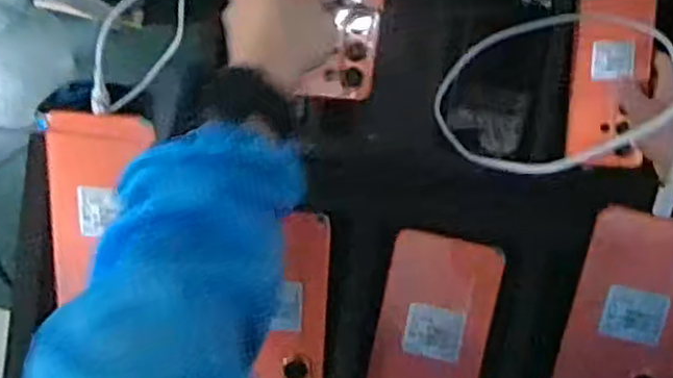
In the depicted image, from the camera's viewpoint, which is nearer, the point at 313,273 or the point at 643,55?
the point at 313,273

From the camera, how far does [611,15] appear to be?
665 mm

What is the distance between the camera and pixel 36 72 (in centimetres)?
83.6

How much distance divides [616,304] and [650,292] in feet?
0.075

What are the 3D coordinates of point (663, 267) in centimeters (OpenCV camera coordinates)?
(20.6, 4.9, 43.7)

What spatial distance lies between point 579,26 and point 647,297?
1.090ft

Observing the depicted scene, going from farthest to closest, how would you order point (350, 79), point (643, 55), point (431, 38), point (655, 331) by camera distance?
point (431, 38)
point (643, 55)
point (350, 79)
point (655, 331)

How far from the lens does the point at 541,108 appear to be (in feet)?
2.328

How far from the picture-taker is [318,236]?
507mm

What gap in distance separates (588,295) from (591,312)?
1.2 centimetres

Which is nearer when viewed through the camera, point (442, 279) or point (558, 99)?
point (442, 279)

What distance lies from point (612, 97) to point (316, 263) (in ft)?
1.160

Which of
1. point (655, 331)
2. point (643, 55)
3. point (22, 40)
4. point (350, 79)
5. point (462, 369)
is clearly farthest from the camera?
point (22, 40)

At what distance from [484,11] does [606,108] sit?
0.154m

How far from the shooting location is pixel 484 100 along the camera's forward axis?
2.325 ft

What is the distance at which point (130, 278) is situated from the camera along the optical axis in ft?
1.194

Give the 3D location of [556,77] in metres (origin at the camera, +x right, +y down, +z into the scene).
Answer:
(0.220, -0.111, 0.703)

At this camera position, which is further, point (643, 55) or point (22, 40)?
point (22, 40)

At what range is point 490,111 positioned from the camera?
71.0 centimetres

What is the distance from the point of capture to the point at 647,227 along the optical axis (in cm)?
43.7

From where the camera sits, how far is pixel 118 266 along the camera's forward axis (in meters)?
0.372

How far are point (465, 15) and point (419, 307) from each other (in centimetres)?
34.4

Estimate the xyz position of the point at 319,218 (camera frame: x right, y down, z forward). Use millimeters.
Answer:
(-11, 20, 505)
